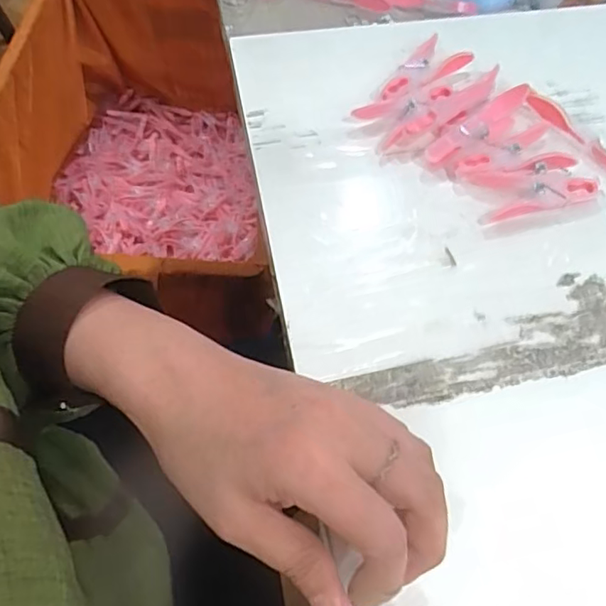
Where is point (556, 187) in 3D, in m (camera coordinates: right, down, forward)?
(0.157, -0.071, 0.343)

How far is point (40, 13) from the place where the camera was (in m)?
0.986

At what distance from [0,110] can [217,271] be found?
51.0 cm

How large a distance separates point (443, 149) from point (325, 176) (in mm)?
76

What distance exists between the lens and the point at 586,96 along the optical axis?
0.392 m

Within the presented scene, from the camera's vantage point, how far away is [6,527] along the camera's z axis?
0.197m

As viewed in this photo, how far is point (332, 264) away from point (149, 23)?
1018 mm

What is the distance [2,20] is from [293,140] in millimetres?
1342

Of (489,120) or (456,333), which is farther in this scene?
(489,120)

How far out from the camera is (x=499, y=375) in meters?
0.299

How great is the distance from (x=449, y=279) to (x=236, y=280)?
0.455 meters

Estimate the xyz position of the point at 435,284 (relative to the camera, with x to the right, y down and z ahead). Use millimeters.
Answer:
(76, -11, 323)

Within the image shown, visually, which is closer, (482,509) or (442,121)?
(482,509)

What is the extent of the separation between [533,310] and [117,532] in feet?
1.012

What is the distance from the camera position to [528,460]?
0.285 metres

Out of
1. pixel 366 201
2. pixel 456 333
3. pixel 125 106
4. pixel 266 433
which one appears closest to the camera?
pixel 266 433

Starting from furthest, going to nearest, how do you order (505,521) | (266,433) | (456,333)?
(456,333) > (505,521) > (266,433)

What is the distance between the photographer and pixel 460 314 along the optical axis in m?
0.316

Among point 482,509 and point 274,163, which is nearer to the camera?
point 482,509

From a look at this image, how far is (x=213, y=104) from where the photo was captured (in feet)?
4.150

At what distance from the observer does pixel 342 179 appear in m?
0.356

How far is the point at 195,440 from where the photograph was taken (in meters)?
0.232

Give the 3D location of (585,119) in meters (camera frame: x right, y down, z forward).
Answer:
(0.196, -0.127, 0.381)
